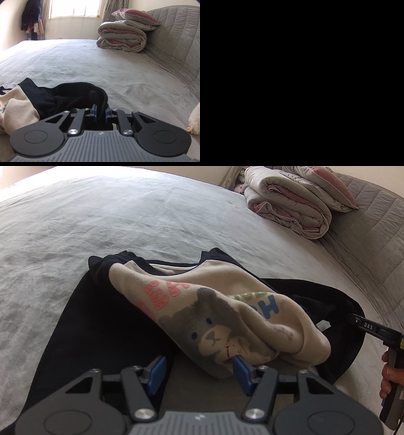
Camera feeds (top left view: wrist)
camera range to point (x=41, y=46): 82 cm
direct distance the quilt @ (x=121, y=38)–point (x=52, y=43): 78 cm
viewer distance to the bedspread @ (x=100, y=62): 52 cm
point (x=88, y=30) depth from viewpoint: 210 cm
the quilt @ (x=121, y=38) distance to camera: 82 cm
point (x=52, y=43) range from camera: 93 cm
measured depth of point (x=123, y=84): 35 cm
